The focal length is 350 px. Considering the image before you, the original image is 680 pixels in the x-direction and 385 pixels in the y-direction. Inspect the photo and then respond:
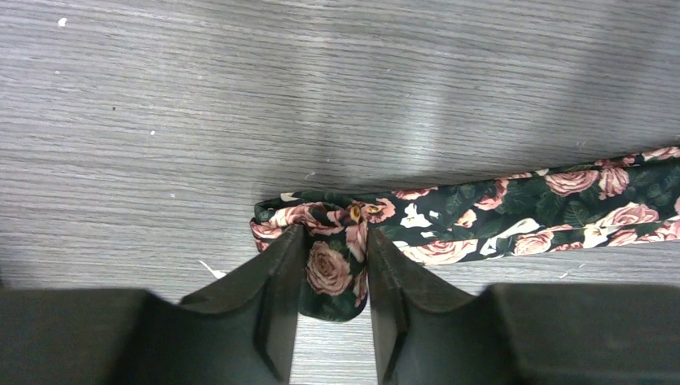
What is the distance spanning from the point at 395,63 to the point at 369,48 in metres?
0.01

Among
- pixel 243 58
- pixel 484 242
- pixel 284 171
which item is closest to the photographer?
pixel 243 58

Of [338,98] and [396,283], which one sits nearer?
[396,283]

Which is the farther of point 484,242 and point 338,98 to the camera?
point 484,242

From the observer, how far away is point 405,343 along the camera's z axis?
0.239ft

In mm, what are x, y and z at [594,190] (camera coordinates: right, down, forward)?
(114, -1, 156)

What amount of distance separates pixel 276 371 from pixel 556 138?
0.15 m

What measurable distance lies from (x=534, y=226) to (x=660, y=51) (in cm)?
8.4

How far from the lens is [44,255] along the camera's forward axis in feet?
0.56

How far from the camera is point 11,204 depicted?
0.16 metres

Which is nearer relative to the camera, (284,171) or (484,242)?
(284,171)

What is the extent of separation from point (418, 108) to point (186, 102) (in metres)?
0.09

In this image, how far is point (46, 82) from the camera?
0.13 meters

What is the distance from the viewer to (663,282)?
20.8 centimetres

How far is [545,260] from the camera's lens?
0.19 m

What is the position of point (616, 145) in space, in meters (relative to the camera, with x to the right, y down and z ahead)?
(0.125, -0.021, 0.158)

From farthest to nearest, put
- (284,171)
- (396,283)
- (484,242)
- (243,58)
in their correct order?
(484,242) → (284,171) → (243,58) → (396,283)

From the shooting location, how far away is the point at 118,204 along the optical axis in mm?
159

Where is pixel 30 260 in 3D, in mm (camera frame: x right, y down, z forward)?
(-154, 34, 172)

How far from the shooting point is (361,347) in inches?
8.83

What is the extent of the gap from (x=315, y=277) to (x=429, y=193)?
0.200ft

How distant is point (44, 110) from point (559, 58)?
20.2 cm

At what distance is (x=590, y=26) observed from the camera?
131mm
